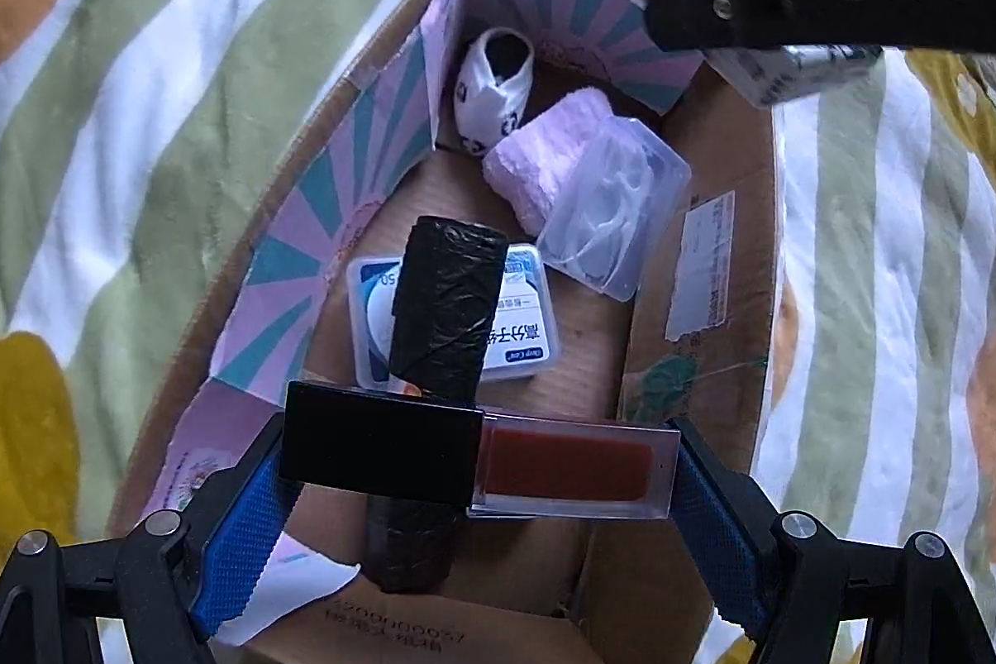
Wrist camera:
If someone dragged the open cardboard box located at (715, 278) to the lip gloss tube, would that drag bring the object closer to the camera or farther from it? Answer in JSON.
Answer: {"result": "closer"}
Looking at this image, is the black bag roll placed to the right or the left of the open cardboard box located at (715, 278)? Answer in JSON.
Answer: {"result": "left"}
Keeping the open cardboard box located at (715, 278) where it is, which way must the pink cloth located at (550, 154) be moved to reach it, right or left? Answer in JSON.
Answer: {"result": "right"}
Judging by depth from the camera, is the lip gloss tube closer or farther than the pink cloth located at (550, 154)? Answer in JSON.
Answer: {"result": "closer"}
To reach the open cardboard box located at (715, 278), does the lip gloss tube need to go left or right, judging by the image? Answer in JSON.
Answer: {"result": "right"}
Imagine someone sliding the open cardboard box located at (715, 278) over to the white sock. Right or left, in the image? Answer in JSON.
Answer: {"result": "left"}
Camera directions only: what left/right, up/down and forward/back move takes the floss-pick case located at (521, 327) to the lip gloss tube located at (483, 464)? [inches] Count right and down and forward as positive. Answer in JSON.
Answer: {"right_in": -0.7, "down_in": 0.7, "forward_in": -5.5}
